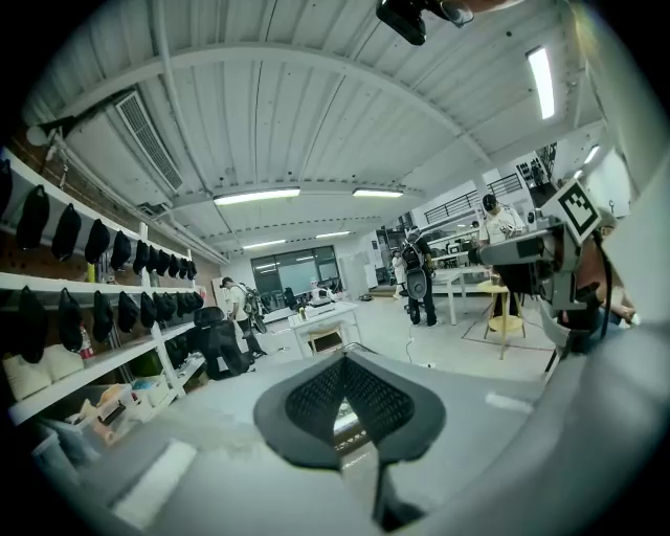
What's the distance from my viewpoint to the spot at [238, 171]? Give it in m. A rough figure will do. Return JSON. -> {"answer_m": 1.70}
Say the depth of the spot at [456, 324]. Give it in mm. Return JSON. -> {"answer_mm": 1930}
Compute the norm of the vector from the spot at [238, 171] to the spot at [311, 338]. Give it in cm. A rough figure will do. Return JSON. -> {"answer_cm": 234}
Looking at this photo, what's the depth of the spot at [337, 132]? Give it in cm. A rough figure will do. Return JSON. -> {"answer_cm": 153}
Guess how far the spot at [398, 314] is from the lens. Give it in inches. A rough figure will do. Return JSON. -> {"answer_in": 123}
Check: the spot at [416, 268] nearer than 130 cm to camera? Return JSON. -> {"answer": false}
